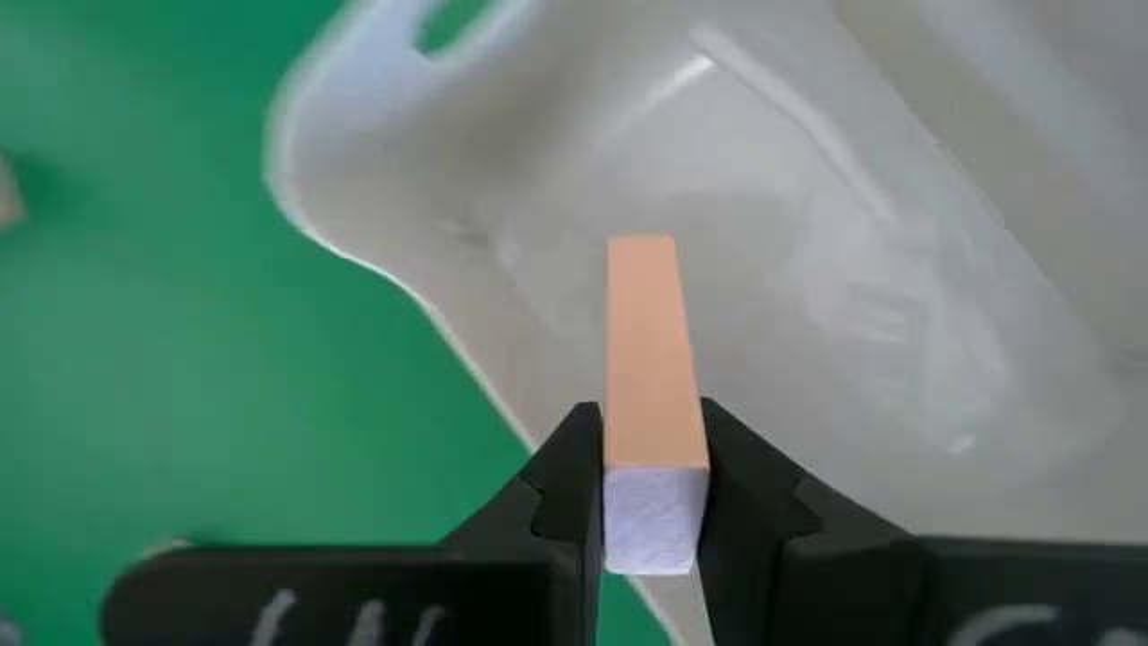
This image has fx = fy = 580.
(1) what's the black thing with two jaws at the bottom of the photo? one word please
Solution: gripper
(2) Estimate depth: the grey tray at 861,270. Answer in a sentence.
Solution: The distance from the camera to the grey tray at 861,270 comes out to 0.164m.
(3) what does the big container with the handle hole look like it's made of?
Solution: white plastic
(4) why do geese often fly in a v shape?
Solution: flying in a v helps them save energy by riding the air pushed up by the bird in front.
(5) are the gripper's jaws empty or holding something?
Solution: holding something
